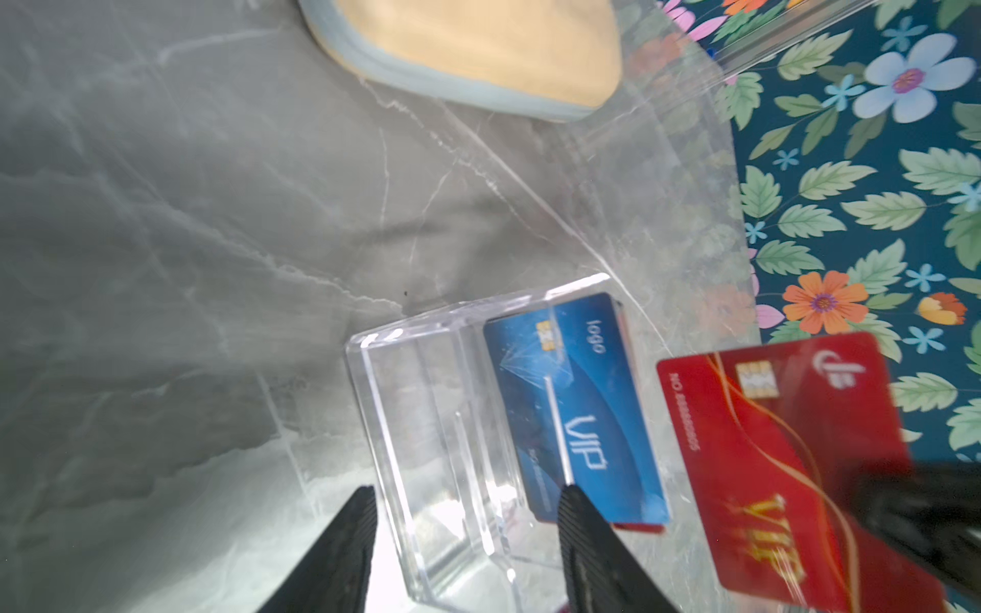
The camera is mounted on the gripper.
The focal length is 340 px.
Q1. Along the horizontal axis of the image, is the beige oblong case near (478, 47) left or right of the red card?
A1. left

Q2. Would the gripper's fingertips pass the beige oblong case near (478, 47) on a forward move of 2.3in? Reply YES or NO.
A2. NO

Q3. Should the gripper move up or down in the image if it needs to get away from the beige oblong case near (478, 47)?
A3. down

Q4. If the red card were pushed to the beige oblong case near (478, 47), would it move closer to the viewer or farther from the viewer?
A4. farther

Q5. To get the beige oblong case near (478, 47) to the red card, which way does it have to go in the frame: down or up?
A5. down

